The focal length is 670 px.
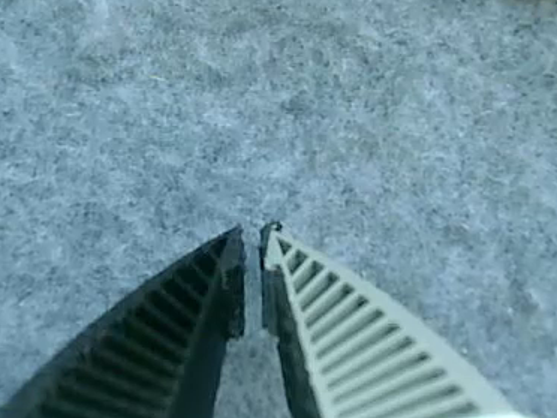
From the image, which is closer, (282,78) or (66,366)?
(66,366)

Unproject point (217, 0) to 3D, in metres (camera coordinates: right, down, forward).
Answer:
(-0.012, -0.042, 0.135)

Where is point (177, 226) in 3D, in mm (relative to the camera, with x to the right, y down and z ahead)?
(-20, 4, 136)

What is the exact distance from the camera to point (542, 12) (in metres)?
0.132

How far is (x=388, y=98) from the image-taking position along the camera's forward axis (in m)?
0.134

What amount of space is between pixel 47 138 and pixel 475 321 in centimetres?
9.2

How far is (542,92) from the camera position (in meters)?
0.133

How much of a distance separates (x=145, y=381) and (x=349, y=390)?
1.08 inches

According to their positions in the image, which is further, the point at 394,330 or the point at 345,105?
the point at 345,105

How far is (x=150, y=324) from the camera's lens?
105mm

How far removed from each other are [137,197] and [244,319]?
3.4 centimetres

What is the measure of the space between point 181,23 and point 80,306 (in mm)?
60

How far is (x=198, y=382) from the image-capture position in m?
0.101

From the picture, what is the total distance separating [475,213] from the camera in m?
0.134

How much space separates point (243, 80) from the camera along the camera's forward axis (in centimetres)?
13.5

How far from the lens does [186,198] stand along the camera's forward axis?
0.136 meters

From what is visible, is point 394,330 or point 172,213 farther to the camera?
point 172,213

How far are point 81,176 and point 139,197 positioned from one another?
0.013m

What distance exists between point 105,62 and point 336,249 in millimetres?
60

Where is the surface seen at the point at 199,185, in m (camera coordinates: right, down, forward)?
(-0.016, -0.005, 0.136)

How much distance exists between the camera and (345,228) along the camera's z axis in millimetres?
135
